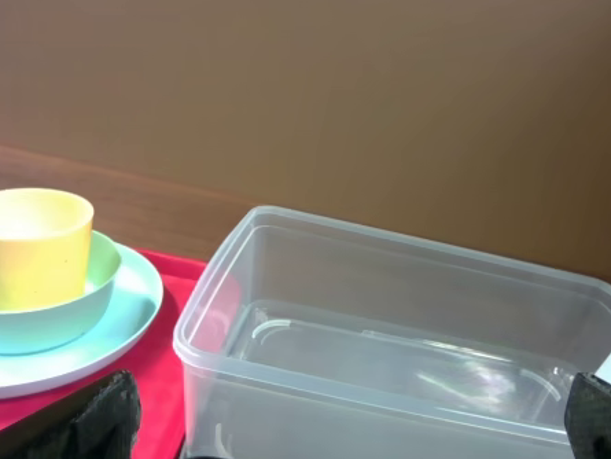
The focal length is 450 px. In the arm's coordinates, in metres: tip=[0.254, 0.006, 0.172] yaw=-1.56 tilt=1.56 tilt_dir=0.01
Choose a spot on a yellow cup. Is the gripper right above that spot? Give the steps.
Yellow cup: at (22, 226)
Going straight down, the gripper lands: below the picture
Error right in the picture: about -0.210 m
Error up in the picture: about 0.202 m
Picture right, in the arm's axes = (cos(yaw), sin(yaw)) = (cos(-1.56), sin(-1.56)) = (0.011, -1.000)
Picture up, in the arm's axes = (-sin(yaw), cos(yaw)) = (1.000, 0.011)
Move = error right * picture right + error up * picture up = -0.210 * (0.011, -1.000) + 0.202 * (1.000, 0.011) = (0.200, 0.212) m
Goal = tip + move = (0.254, 0.006) + (0.200, 0.212) = (0.454, 0.218) m
Distance to move = sqrt(0.200^2 + 0.212^2) = 0.291 m
Lined up (within 0.02 m)? 0.291 >= 0.02, so no
